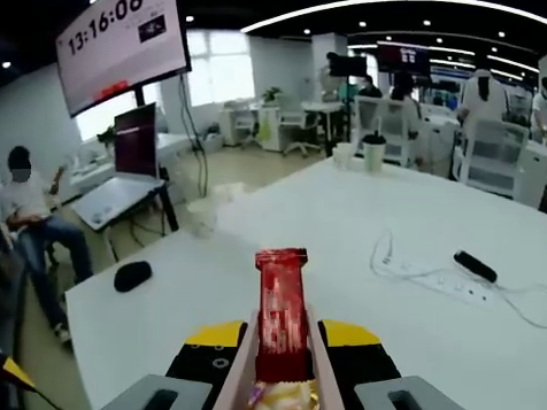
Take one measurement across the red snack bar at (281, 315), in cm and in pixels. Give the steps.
Physical size ≈ 2.5 cm
Opposite edges: (258, 316), (306, 314)
Apparent size = √((306 − 258)² + (316 − 314)²) = 48 px
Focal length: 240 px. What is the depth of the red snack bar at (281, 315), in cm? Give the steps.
Distance = focal length × physical size / apparent size = 240 × 2.5 / 48 = 12.5 cm
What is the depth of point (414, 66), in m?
2.00
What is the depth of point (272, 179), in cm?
298.3
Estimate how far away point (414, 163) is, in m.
2.04
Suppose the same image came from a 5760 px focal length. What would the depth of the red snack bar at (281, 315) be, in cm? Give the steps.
Distance = focal length × physical size / apparent size = 5760 × 2.5 / 48 = 300.0 cm
